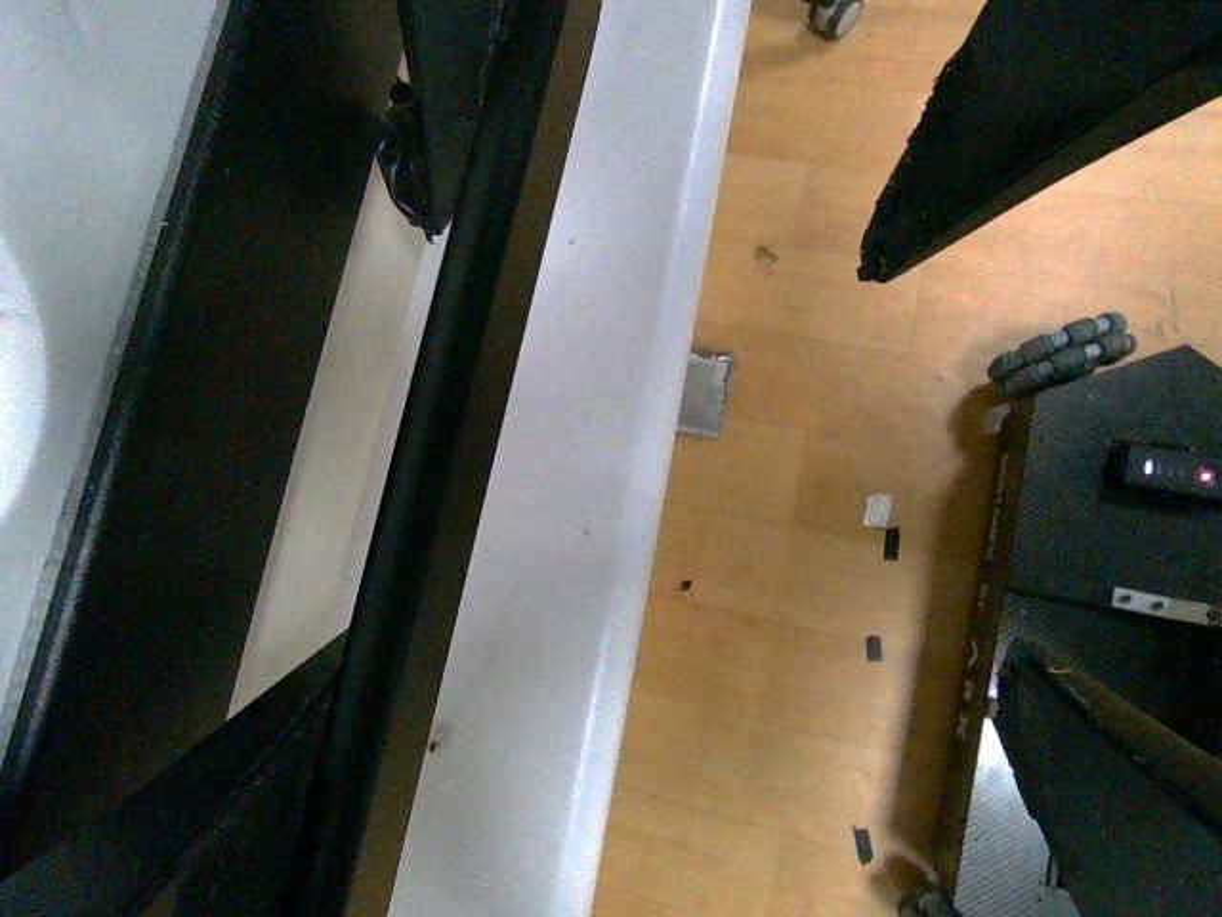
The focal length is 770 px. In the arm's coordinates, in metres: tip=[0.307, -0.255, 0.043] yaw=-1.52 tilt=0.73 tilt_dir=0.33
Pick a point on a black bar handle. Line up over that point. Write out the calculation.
Black bar handle: at (430, 575)
Going straight down, the gripper lands at: (776, 610)
Error right in the picture: about -0.021 m
Error up in the picture: about 0.006 m
Picture right, in the arm's axes = (cos(yaw), sin(yaw)) = (cos(-1.52), sin(-1.52)) = (0.051, -0.999)
Picture up, in the arm's axes = (-sin(yaw), cos(yaw)) = (0.999, 0.051)
Move = error right * picture right + error up * picture up = -0.021 * (0.051, -0.999) + 0.006 * (0.999, 0.051) = (0.005, 0.021) m
Goal = tip + move = (0.307, -0.255) + (0.005, 0.021) = (0.312, -0.234) m
Length of the move = sqrt(0.005^2 + 0.021^2) = 0.022 m
Lined up to begin with (within 0.02 m)? 0.022 >= 0.02, so no
